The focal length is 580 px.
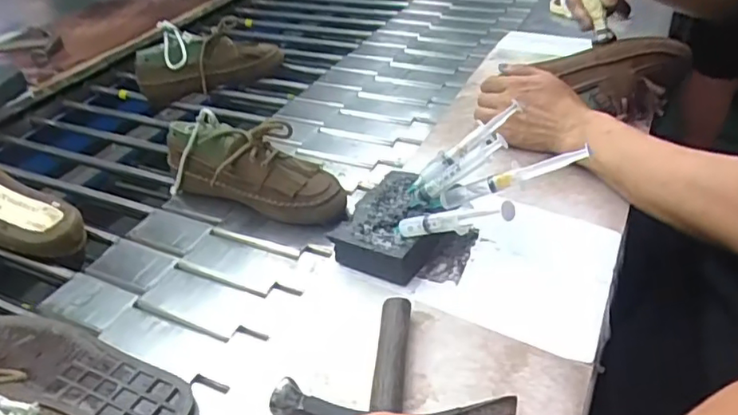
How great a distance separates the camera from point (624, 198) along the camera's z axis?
0.60 metres

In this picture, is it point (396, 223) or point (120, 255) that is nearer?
point (396, 223)

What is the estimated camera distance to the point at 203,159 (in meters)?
0.73

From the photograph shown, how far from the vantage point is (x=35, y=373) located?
1.791 feet

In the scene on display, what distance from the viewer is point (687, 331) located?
0.70 m

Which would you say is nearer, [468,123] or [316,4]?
[468,123]

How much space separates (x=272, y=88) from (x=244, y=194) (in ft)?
1.21

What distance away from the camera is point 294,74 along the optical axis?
109.4cm

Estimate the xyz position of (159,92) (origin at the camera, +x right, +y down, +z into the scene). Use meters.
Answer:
(-0.356, -0.195, 0.999)

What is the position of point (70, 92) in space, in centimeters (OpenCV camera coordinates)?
(-54.6, -21.1, 107.5)

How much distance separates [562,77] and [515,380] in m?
0.41

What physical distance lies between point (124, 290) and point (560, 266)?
1.511 ft

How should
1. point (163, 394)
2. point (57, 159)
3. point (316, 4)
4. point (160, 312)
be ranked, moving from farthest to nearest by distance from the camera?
1. point (316, 4)
2. point (57, 159)
3. point (160, 312)
4. point (163, 394)

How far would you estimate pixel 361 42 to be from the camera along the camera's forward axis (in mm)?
1200

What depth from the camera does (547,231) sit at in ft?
1.90

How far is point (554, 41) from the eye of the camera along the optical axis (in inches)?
40.61

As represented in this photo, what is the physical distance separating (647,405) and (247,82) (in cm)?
82.4

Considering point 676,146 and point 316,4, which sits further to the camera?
point 316,4

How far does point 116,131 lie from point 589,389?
833 millimetres

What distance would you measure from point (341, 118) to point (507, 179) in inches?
17.79

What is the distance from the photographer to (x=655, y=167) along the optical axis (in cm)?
56.4

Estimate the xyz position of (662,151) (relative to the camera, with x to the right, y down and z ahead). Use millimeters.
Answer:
(284, -54, 558)

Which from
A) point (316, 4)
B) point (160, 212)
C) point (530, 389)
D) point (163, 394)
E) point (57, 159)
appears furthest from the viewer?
point (316, 4)
